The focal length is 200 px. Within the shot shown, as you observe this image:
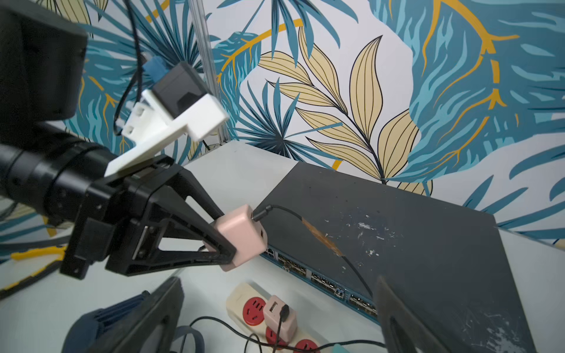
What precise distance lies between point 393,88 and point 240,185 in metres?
0.461

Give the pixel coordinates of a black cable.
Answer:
(262,212)

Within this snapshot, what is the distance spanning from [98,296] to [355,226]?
494 mm

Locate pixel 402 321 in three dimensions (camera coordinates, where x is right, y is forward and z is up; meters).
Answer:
(0.048, 0.076, -0.053)

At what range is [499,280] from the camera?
11.94 inches

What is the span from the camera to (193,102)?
0.454 feet

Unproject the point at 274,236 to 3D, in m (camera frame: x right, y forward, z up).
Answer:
(-0.006, 0.393, -0.115)

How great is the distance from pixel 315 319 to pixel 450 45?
1.728ft

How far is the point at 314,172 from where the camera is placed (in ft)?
1.824

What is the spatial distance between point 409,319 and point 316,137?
0.588m

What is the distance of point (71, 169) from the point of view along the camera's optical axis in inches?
5.49

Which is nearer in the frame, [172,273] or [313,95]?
[172,273]

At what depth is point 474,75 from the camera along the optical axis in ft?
1.242

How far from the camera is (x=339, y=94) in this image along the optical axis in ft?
1.756

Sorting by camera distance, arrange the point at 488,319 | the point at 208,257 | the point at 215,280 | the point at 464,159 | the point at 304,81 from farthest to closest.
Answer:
the point at 304,81, the point at 464,159, the point at 215,280, the point at 488,319, the point at 208,257

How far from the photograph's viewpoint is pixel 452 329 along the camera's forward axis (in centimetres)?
25.9

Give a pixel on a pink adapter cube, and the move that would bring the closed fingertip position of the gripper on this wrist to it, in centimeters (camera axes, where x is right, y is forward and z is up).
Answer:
(244, 232), offset (-3.0, 7.9, 0.3)

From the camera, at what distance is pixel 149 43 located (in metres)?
0.591

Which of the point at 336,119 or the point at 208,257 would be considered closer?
the point at 208,257
